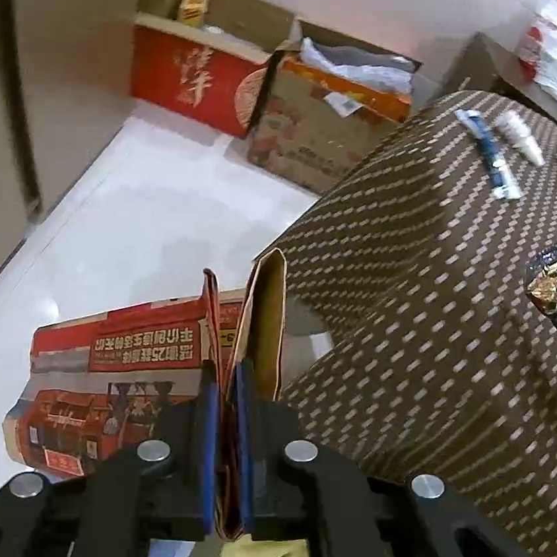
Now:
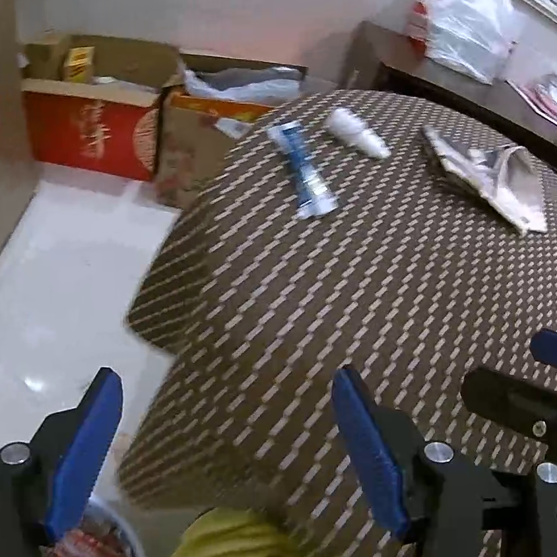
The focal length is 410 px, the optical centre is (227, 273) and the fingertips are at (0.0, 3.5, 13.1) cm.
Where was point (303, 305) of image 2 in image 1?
[510, 271]
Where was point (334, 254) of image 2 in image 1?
[521, 235]
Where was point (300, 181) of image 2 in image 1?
[493, 164]
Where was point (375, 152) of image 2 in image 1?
[534, 158]
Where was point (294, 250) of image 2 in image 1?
[496, 222]
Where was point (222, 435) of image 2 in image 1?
[455, 373]
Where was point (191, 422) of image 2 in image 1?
[413, 361]
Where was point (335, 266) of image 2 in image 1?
[524, 246]
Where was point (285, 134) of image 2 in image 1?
[472, 120]
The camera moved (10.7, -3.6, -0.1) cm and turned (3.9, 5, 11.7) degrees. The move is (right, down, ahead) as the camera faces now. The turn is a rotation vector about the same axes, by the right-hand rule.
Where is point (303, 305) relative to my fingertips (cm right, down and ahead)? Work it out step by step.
In image 1: (510, 271)
Lens distortion: too large to triangulate
Estimated depth ≈ 21.6 cm
Right of the camera = (x - centre x) × depth / focal length = (303 - 227) × 21.6 / 410 = 4.0 cm
Down from the camera = (y - centre y) × depth / focal length = (305 - 273) × 21.6 / 410 = 1.7 cm
Offset = (right, down, depth) - fingertips = (4.0, 1.7, 21.6) - (0.0, 3.5, 13.1) = (4.0, -1.8, 8.5) cm
Would the fingertips close on that exact spot? no
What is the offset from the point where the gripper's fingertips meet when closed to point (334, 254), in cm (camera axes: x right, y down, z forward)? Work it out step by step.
In image 1: (521, 235)
Lens distortion: too large to triangulate
Estimated depth ≈ 24.3 cm
Right of the camera ≈ 6.5 cm
Down from the camera ≈ -1.1 cm
Offset = (right, down, depth) - fingertips = (6.5, -1.1, 24.3) - (0.0, 3.5, 13.1) = (6.5, -4.6, 11.2) cm
Would the fingertips close on that exact spot? no
